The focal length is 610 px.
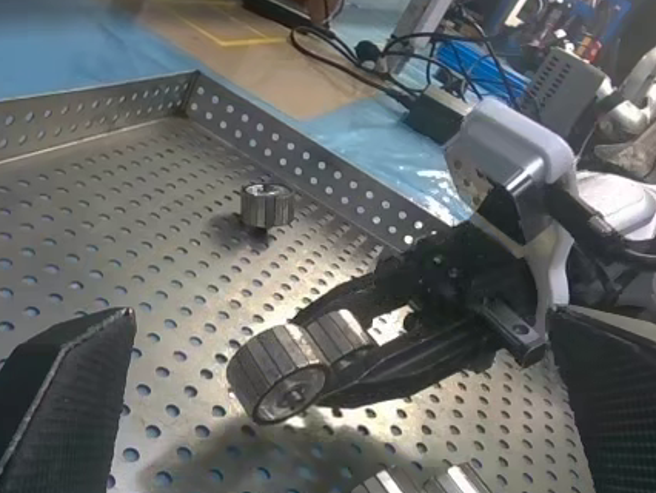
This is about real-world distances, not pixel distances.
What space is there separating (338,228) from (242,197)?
9.1 centimetres

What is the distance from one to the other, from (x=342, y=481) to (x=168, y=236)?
16.6cm

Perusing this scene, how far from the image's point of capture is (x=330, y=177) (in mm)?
482

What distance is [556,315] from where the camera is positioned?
10.2cm

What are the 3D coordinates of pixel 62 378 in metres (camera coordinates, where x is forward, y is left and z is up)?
(0.071, 0.033, -0.016)

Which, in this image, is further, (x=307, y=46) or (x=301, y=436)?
(x=307, y=46)

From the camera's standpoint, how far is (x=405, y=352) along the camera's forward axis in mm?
253

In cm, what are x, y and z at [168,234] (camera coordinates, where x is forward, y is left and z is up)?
(33.5, 9.1, 0.7)

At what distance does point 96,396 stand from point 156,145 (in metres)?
0.364

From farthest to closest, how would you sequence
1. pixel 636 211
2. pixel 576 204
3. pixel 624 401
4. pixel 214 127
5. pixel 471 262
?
pixel 214 127
pixel 636 211
pixel 471 262
pixel 576 204
pixel 624 401

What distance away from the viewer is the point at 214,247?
0.350m

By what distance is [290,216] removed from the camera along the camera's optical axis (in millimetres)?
397

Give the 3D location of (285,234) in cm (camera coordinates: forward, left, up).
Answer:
(40.7, 3.0, 0.8)

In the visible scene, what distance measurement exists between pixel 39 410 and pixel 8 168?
28.8 centimetres

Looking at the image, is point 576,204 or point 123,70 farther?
point 123,70

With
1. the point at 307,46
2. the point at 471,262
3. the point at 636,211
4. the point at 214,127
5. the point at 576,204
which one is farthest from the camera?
the point at 307,46

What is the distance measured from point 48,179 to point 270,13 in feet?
2.496

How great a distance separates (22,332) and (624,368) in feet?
0.705

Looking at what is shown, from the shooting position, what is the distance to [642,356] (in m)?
0.080

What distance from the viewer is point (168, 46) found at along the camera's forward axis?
638 mm

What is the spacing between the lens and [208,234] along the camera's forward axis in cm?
35.8

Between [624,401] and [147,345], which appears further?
[147,345]

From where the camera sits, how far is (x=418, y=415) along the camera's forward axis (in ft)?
1.016
